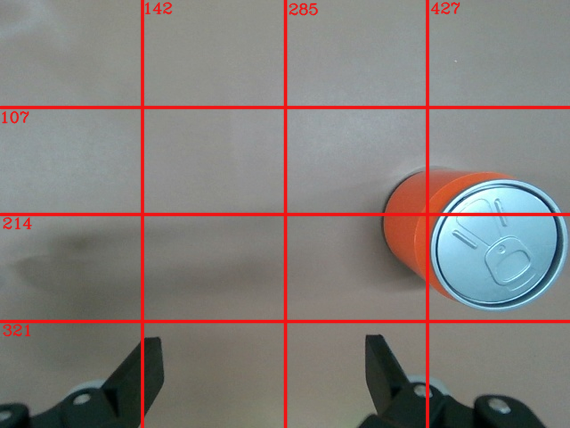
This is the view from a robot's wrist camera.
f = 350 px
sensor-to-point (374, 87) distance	23.1 inches.
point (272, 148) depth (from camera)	23.9 inches.
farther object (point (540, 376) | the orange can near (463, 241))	Point (540, 376).
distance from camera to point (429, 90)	23.0 inches.
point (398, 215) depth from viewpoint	21.1 inches.
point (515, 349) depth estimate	25.6 inches.
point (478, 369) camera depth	26.0 inches.
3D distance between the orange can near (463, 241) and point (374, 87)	12.0 inches.
